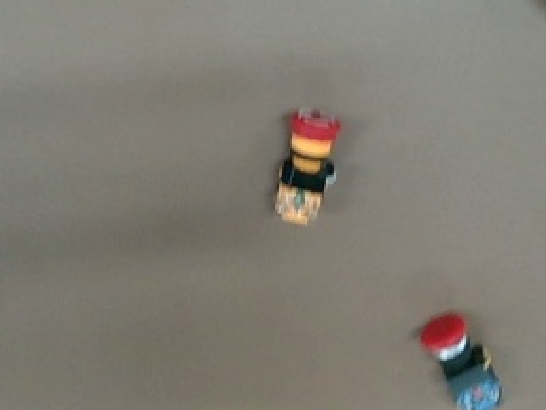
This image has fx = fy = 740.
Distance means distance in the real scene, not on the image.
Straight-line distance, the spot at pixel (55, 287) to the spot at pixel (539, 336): thirty-nine centimetres.
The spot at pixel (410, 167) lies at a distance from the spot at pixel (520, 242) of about ten centimetres.
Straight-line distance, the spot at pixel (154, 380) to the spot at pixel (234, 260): thirteen centimetres.
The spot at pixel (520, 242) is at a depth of fifty-six centimetres.
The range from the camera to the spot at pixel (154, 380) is sixty-two centimetres.
